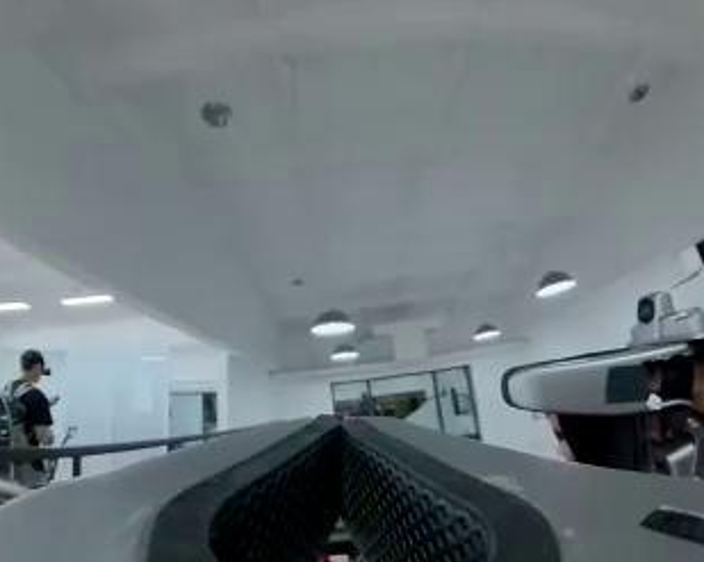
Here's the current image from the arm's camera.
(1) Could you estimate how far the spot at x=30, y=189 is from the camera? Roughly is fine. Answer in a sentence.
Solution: I'd say 161 centimeters.
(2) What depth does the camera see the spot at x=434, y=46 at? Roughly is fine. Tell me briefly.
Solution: Around 242 centimeters.
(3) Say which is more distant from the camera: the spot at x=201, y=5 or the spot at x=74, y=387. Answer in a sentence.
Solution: The spot at x=74, y=387 is deeper.
